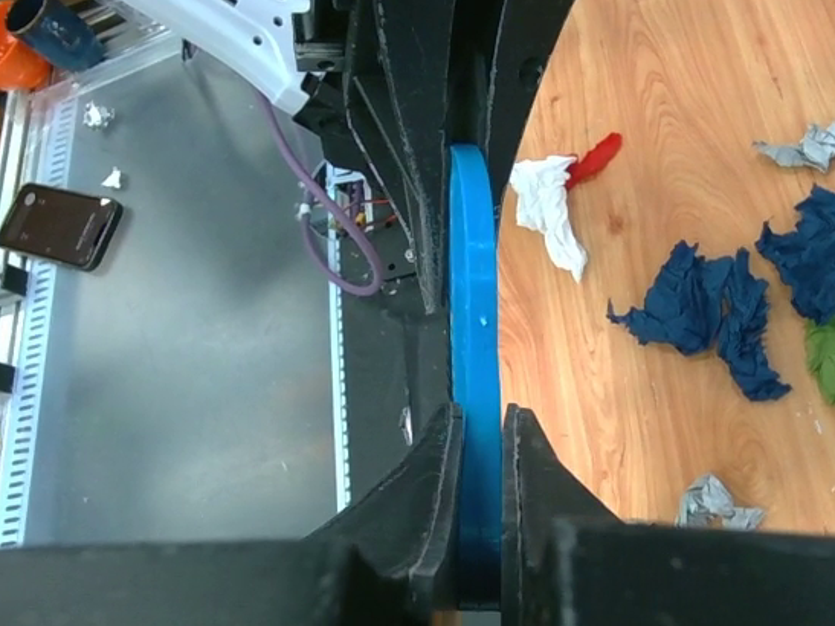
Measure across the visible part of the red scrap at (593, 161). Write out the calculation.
Actual size ≈ 5.7 cm
Endpoints: (565, 184), (622, 138)
Apparent size = sqrt((622 - 565)^2 + (184 - 138)^2) = 73 px
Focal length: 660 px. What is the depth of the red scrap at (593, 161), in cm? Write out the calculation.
Depth = focal length * actual size / apparent size = 660 * 5.7 / 73 = 51.5 cm
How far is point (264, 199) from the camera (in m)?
0.62
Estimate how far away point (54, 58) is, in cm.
75.9
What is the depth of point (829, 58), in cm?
47.3
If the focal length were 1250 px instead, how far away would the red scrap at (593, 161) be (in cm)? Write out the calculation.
Depth = focal length * actual size / apparent size = 1250 * 5.7 / 73 = 97.6 cm
